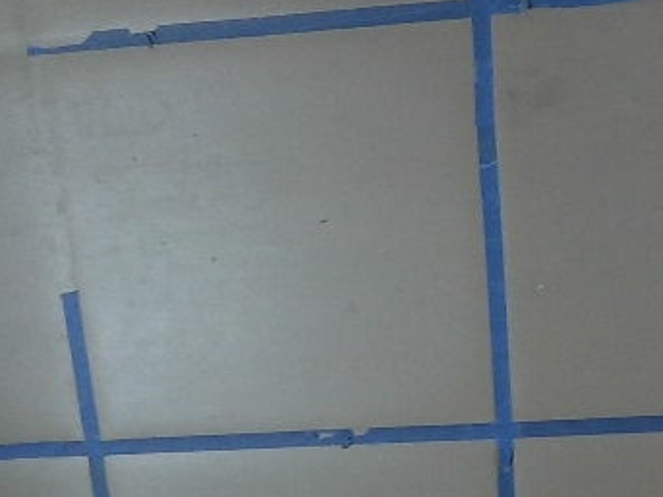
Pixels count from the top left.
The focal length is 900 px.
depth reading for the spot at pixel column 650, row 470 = 20.4in
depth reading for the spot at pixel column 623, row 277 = 19.5in
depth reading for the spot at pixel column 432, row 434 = 20.9in
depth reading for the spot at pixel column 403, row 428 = 20.9in
